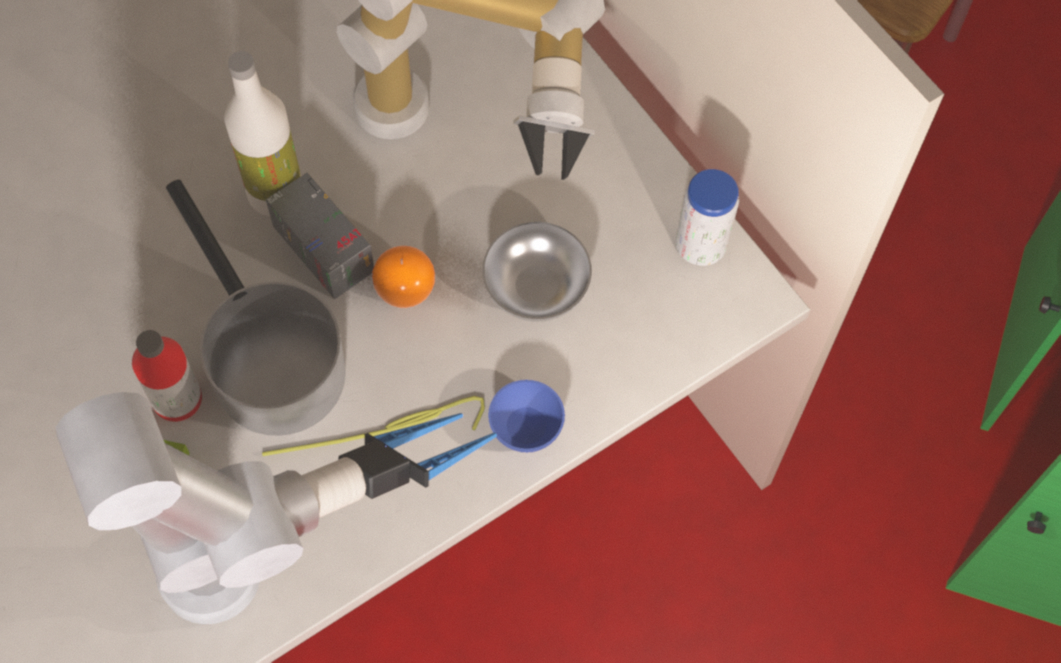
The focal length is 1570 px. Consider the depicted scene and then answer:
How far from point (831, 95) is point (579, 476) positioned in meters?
1.107

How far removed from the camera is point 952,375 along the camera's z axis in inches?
111.86

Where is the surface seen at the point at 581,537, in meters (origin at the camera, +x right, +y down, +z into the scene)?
(0.088, 0.354, 2.705)

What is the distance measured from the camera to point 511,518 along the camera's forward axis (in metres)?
2.718

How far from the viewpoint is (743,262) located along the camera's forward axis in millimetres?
2073

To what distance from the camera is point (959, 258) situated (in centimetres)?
294.3

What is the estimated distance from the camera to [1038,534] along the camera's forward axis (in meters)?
2.348

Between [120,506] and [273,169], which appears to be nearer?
[120,506]

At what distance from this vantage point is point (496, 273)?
204.3 centimetres

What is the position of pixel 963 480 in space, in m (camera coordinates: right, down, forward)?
(0.758, 0.261, 2.757)

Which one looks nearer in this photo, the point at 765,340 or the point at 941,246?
the point at 765,340

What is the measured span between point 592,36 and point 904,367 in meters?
0.927

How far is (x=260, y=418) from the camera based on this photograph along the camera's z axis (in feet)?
6.263

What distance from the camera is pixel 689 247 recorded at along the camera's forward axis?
2034 millimetres

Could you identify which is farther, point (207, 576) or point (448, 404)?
point (448, 404)

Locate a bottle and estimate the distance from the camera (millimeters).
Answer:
[259,134], 1920 millimeters

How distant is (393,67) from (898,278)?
1.263m

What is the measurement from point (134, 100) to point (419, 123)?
396mm

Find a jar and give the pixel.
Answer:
(707, 217)
